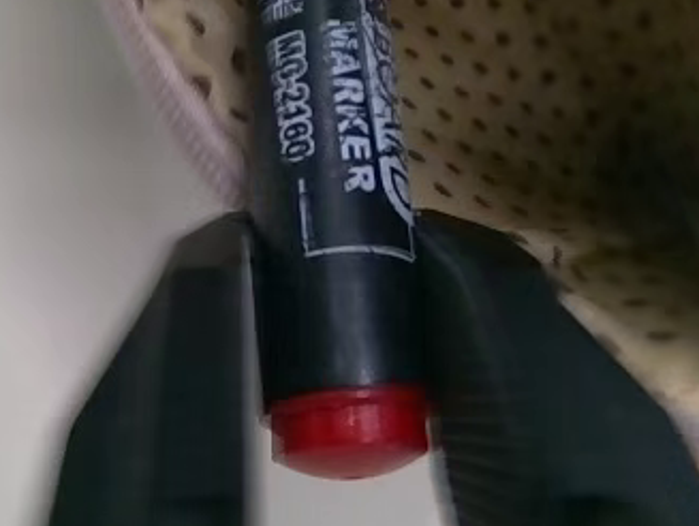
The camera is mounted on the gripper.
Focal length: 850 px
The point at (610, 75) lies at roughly 0.15 m from the camera.
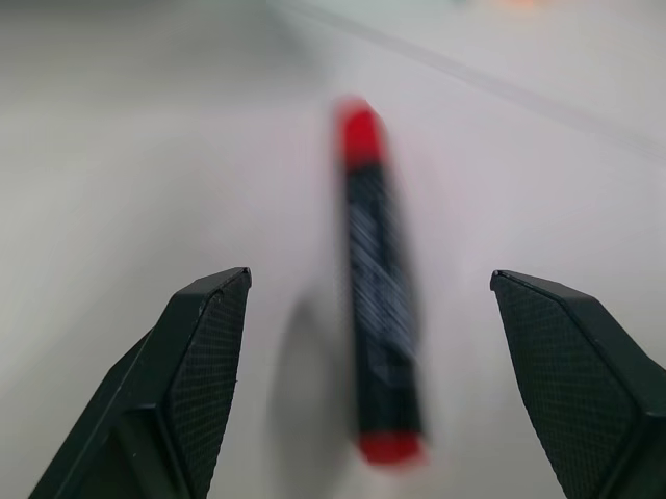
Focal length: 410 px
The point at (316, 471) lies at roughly 0.10 m from the camera.
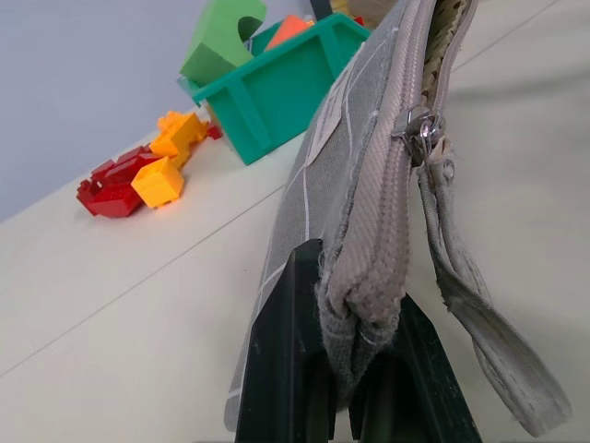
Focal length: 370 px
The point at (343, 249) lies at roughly 0.06 m from the camera.
